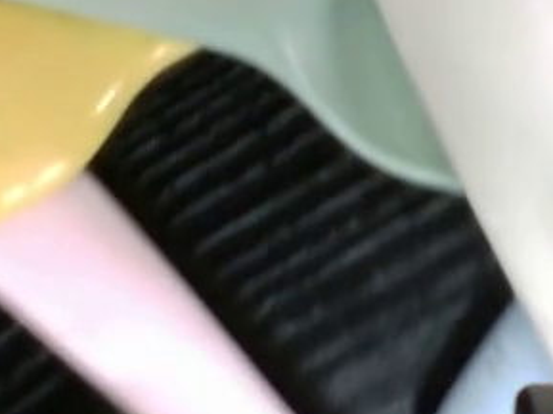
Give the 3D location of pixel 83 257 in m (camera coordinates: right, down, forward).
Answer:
(-0.026, 0.007, 0.157)

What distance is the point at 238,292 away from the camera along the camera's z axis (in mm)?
163

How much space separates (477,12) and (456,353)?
0.174 ft

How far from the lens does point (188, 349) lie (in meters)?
0.16

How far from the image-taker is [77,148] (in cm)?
15.1

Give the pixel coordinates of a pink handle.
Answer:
(159, 340)

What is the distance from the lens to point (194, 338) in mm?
161

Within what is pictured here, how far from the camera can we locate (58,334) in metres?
0.16

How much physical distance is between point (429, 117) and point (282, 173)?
2.4cm

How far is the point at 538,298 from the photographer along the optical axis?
0.488 ft

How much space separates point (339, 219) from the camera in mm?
160

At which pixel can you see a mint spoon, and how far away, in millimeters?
[351, 33], 144 millimeters

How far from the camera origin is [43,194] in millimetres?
153

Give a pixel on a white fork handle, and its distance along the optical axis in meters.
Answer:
(546, 156), 0.141 meters

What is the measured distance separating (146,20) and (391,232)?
0.146 ft

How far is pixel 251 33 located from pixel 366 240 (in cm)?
3.4

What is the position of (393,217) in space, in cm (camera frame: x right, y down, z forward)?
(1.6, 0.1, 15.9)
